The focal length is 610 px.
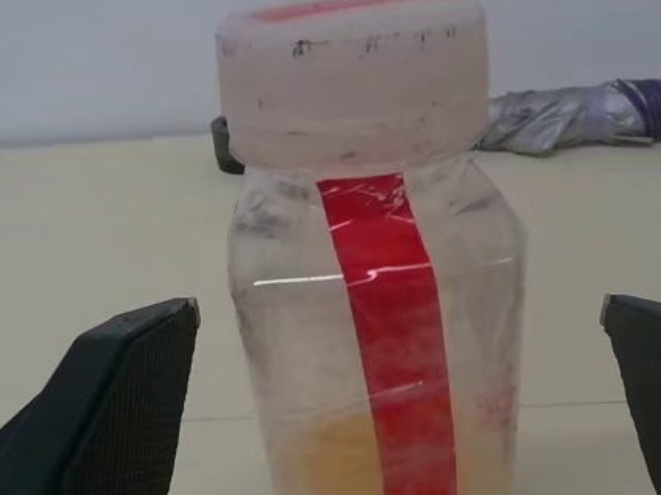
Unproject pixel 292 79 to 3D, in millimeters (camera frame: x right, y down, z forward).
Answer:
(-4, -19, 68)

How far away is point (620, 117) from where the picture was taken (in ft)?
1.46

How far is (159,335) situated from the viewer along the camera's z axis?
0.09 metres

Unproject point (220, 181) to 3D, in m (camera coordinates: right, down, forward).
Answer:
(-0.084, -0.050, 0.473)

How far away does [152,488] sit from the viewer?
0.255 feet

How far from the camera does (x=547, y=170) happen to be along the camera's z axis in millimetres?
432

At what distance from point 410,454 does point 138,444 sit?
39 mm

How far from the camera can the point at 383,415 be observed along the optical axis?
0.09 m

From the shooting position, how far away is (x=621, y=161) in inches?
17.09

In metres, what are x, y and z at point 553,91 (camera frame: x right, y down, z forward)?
(0.172, -0.120, 0.467)

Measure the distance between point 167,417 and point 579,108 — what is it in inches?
17.12

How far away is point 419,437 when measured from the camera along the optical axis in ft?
0.29

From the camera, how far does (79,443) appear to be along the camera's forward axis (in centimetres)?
6.1

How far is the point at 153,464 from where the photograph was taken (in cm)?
7.9

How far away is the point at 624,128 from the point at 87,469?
0.47 meters

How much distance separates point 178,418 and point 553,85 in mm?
539
